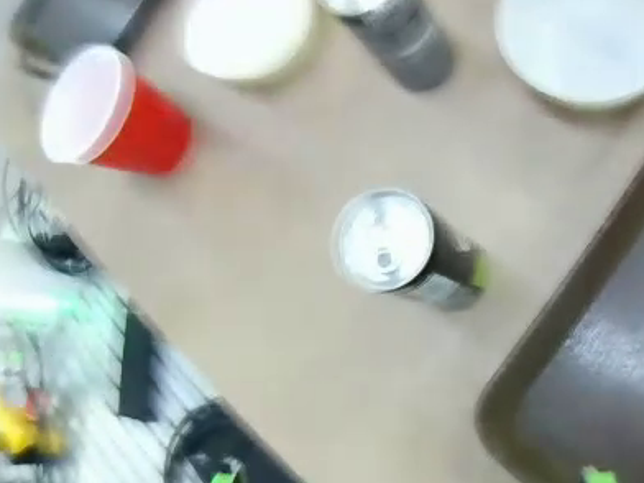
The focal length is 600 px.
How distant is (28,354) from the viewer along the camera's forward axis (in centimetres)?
76.7

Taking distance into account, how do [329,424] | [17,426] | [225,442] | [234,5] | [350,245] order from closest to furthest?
[350,245], [329,424], [234,5], [225,442], [17,426]

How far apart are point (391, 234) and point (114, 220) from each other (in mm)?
360

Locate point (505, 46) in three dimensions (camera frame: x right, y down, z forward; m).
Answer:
(0.109, -0.123, 0.344)

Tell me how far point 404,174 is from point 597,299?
157 mm

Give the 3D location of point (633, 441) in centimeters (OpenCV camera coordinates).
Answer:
(18.4, 11.6, 30.5)

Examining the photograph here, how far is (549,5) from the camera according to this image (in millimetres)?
366

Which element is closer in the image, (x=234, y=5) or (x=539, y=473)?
(x=539, y=473)

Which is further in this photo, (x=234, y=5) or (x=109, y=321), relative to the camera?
(x=109, y=321)

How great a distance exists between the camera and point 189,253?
1.642ft

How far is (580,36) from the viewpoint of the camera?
0.37m

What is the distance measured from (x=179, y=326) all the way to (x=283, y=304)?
0.350 ft

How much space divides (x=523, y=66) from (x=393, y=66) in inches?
3.30

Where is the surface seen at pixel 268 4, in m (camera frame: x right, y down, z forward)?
(-0.048, -0.195, 0.466)

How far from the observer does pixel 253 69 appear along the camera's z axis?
18.42 inches

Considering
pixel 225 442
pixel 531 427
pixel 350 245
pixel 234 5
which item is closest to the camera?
pixel 350 245

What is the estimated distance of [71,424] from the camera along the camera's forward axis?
76.0 cm

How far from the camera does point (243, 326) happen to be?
0.46m

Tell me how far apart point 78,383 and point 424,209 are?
25.65 inches

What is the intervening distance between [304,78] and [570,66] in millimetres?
208

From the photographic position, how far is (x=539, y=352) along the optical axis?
335 millimetres

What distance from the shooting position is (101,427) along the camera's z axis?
2.393 feet
